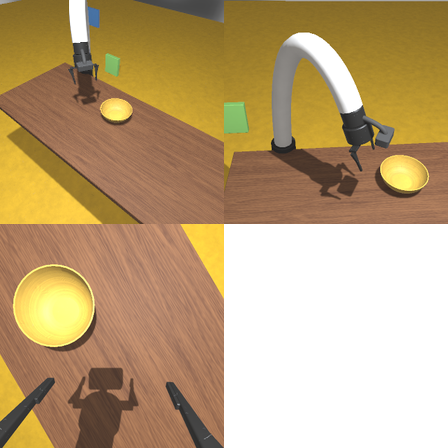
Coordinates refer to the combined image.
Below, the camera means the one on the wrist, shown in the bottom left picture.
Input: Along the approach vector, what's the offset from the TCP to the bowl near (53, 305)?
Output: Around 19.0 centimetres
Input: Please give the horizontal and the vertical move that line up the jaws with the bowl near (53, 305).
Output: Left 15.0 centimetres, up 3.6 centimetres
